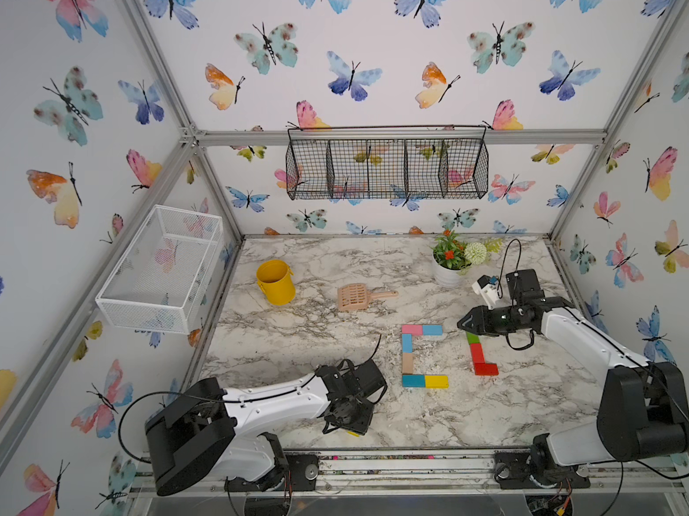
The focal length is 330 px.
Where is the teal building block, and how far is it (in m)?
(412, 380), 0.890 m
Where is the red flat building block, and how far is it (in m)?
(477, 354), 0.937 m
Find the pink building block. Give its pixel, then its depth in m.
(407, 329), 0.982 m
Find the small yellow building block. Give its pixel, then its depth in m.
(432, 382), 0.885 m
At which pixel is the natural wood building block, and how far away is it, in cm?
(407, 359), 92.5 cm
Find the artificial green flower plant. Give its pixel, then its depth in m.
(449, 252), 0.974 m
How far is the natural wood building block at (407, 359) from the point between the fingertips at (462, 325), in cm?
18.0
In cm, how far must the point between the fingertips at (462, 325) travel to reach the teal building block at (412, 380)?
19.8
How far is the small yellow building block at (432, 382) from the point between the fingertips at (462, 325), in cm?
17.2
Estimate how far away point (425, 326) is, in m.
0.995
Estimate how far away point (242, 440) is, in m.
0.573
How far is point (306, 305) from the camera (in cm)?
104.6
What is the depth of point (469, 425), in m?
0.826
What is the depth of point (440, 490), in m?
0.737
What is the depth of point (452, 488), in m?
0.744
